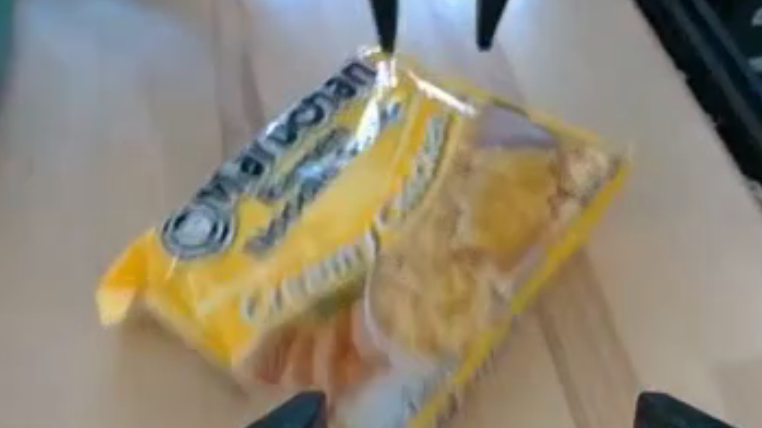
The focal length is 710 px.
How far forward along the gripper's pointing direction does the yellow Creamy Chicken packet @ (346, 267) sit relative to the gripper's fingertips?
9.9 cm
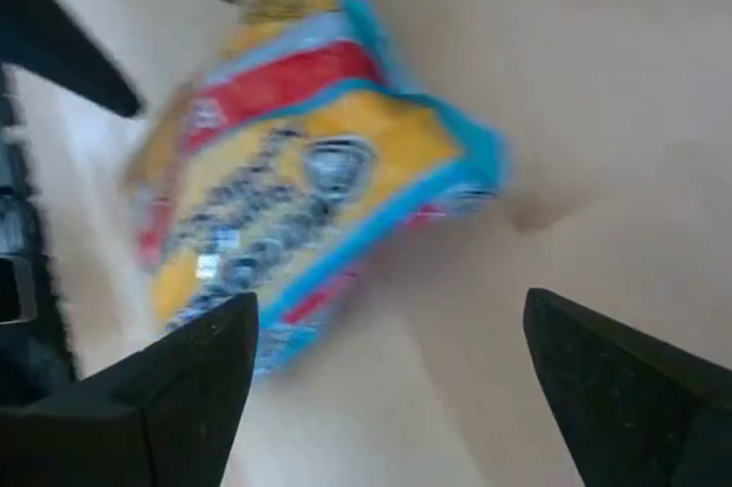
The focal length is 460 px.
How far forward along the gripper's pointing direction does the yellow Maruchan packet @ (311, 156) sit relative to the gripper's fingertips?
2.9 cm
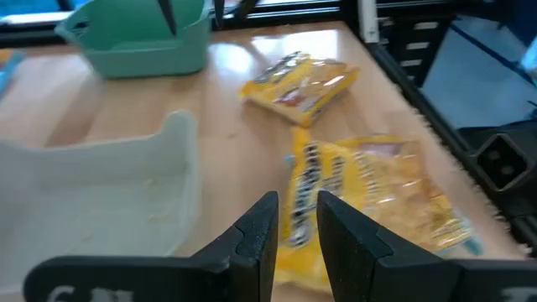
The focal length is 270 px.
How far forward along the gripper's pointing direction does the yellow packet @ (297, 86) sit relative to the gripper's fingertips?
26.4 cm
